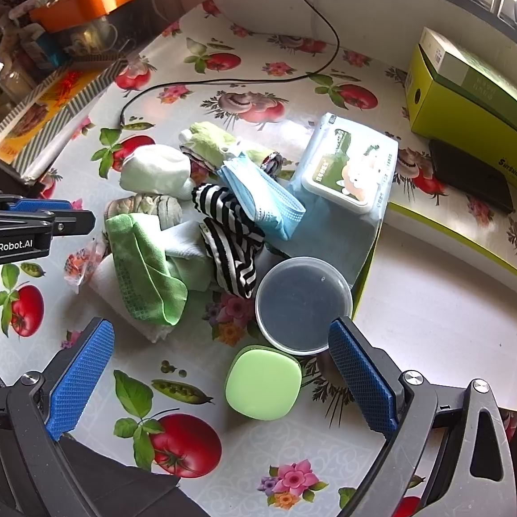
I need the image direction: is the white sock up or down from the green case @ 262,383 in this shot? Up.
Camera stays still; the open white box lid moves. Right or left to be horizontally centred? Left.
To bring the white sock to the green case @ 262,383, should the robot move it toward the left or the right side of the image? Right.
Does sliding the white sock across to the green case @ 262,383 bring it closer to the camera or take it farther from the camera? Closer.
